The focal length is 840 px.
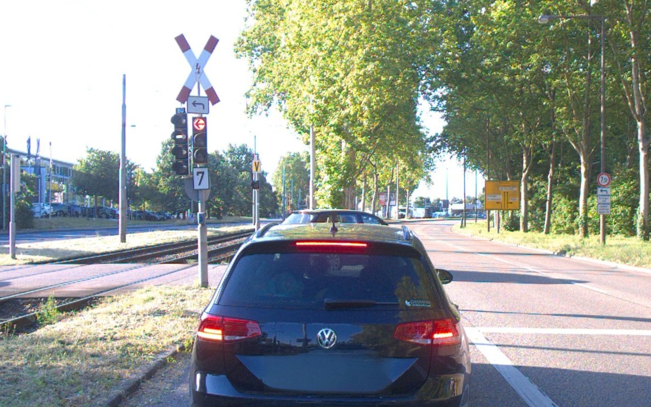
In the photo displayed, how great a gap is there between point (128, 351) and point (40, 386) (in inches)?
69.4

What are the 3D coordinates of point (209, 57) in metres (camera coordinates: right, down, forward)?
(-2.12, -2.54, 15.65)

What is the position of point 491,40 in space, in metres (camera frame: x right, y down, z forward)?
(9.34, -8.76, 47.32)

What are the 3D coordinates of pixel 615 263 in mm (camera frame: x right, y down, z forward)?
(10374, 2031, 29671)

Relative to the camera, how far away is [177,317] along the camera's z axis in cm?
1146

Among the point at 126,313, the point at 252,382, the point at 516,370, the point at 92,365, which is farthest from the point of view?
the point at 126,313

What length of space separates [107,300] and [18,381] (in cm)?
780

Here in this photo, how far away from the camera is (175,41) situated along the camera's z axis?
1556 centimetres

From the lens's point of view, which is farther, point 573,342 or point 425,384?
point 573,342

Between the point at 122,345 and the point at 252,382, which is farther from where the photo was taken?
the point at 122,345

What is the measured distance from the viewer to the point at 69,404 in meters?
6.36

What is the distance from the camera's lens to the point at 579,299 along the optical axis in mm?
16048

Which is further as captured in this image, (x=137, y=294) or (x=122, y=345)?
(x=137, y=294)

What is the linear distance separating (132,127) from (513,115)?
42.5 meters

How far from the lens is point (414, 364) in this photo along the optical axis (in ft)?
15.4

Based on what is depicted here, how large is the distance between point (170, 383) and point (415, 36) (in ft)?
94.5

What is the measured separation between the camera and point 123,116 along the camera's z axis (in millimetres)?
43177

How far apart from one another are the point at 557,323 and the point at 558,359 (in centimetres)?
334

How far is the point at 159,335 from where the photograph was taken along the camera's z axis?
986 centimetres

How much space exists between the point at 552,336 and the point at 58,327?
248 inches

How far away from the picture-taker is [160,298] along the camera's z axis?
13952mm

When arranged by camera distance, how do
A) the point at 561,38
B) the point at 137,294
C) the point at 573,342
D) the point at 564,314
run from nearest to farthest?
the point at 573,342, the point at 564,314, the point at 137,294, the point at 561,38

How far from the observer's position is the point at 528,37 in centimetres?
5040
